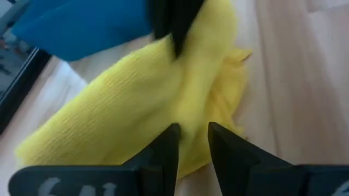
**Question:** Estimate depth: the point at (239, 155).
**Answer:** around 6.4 cm

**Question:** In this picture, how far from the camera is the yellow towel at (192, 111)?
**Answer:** around 10.5 cm

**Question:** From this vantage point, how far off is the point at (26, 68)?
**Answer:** around 27.5 cm

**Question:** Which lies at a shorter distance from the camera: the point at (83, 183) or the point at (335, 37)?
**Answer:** the point at (83, 183)

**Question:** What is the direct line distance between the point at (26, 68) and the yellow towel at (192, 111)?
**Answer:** around 30.4 cm

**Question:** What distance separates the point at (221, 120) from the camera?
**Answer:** around 11.1 cm

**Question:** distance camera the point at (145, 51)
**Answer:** around 9.5 cm

